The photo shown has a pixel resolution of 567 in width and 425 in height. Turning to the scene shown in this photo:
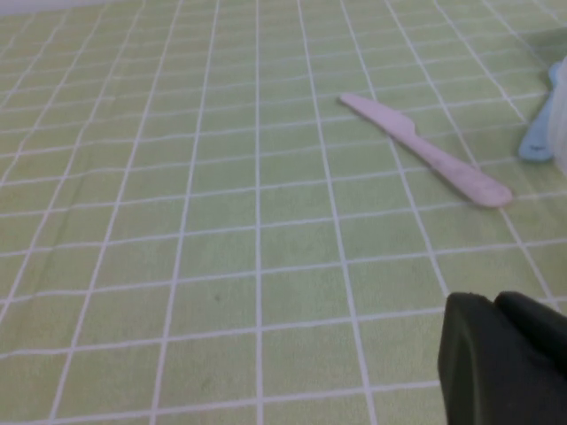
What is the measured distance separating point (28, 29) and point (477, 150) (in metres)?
0.560

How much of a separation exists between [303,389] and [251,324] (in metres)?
0.048

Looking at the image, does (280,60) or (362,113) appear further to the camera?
(280,60)

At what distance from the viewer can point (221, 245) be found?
1.089 ft

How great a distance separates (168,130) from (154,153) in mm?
33

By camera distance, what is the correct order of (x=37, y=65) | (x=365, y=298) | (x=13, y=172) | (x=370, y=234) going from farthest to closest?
(x=37, y=65) > (x=13, y=172) > (x=370, y=234) > (x=365, y=298)

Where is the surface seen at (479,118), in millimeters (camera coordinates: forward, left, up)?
(404, -145, 74)

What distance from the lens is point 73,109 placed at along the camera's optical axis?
0.486m

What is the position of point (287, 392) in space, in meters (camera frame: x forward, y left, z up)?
(0.251, -0.001, -0.081)

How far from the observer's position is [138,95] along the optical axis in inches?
19.46

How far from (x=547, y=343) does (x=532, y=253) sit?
0.226m

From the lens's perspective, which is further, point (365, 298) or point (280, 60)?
point (280, 60)

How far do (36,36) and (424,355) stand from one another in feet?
1.944

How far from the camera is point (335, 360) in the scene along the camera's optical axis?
0.260 meters

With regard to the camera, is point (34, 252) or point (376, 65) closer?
point (34, 252)

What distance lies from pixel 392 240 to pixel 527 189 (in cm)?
9.5

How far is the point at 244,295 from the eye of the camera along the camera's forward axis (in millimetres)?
299

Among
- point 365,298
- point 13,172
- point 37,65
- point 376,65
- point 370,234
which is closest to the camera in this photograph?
point 365,298

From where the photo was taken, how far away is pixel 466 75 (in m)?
0.458

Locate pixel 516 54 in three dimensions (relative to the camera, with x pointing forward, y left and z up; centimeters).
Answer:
(47.7, -20.3, 14.4)

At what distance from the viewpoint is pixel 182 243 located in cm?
33.7

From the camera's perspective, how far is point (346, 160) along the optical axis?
38.3 cm

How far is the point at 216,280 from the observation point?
311 mm
